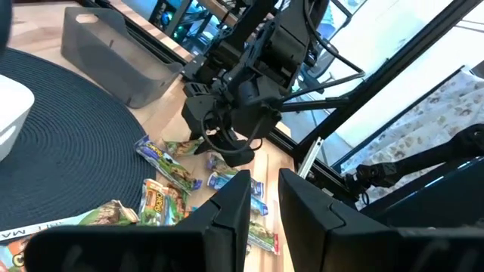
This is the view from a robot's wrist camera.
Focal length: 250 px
[request] How far must you still advance to be level with the Chewy bar at pixel (x=167, y=165) in centimetres?
[reply] Roughly 27.1 centimetres.
[request] How far must you still advance to be level with the grey tray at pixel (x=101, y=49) in centimetres?
[reply] Roughly 35.4 centimetres.
[request] Tell me whether the grey tray is above or below the gripper axis in the wrist view, and how far. Answer in centimetres.
[reply] Go 5.7 centimetres up.
[request] In image terms, is the Chewy bar at pixel (x=167, y=165) left of the end effector? Write 1 for yes and 0 for no.
[reply] 1
